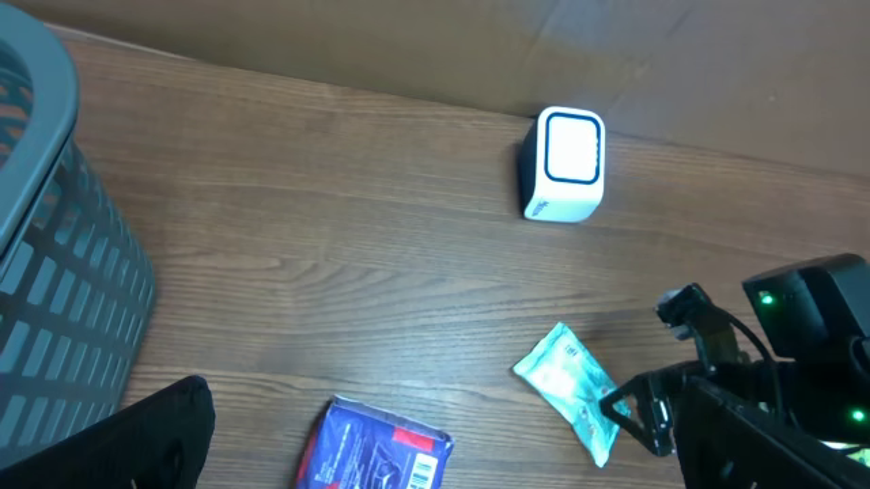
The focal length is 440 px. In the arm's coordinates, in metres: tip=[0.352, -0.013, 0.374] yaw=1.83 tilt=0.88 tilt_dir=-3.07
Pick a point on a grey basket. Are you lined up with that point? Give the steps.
Grey basket: pixel (76, 272)
Spot straight below the gripper: (352, 426)
Gap right in the picture ~ -0.193 m
Gap up in the picture ~ 0.089 m
Picture right, in the arm's axes = (cos(yaw), sin(yaw)) = (cos(1.83), sin(1.83)) = (-0.256, 0.967)
Picture up, in the arm's axes = (-sin(yaw), cos(yaw)) = (-0.967, -0.256)
Move = gap right * picture right + gap up * picture up = -0.193 * (-0.256, 0.967) + 0.089 * (-0.967, -0.256) = (-0.037, -0.209) m
Goal = tip + move = (0.352, -0.013) + (-0.037, -0.209) = (0.315, -0.222) m
Length of the move = sqrt((-0.037)**2 + (-0.209)**2) = 0.212 m
Lined up (within 0.02 m)? 0.212 >= 0.02, so no
